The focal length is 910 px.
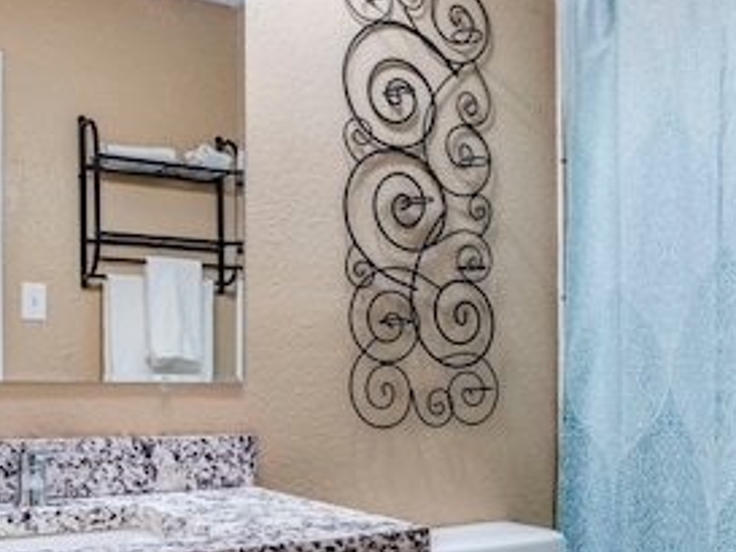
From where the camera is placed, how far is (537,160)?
6.47 feet

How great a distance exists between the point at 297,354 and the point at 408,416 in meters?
0.27

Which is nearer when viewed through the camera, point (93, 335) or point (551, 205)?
point (93, 335)

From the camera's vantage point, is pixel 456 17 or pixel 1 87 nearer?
pixel 1 87

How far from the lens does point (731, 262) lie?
61.2 inches

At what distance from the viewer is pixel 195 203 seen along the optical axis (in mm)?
1558

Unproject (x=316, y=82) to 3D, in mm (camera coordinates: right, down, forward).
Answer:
(-89, -346, 1699)

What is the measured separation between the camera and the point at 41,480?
1.34 m

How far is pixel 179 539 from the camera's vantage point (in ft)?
3.49

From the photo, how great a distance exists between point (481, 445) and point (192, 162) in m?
0.79

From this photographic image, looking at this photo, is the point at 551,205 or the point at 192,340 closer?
the point at 192,340

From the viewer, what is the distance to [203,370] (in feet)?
5.02

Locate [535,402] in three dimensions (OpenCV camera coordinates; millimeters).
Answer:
(361, 275, 1912)

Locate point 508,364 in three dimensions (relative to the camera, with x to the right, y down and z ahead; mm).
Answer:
(297, 191, 1883)

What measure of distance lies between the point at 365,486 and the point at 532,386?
0.45 m

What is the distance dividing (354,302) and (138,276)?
1.31ft

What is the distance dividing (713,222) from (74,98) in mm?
1102

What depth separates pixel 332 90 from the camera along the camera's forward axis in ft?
5.63

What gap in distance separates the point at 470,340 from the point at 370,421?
0.28 meters

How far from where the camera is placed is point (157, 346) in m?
1.50

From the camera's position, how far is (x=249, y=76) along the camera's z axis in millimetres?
1634
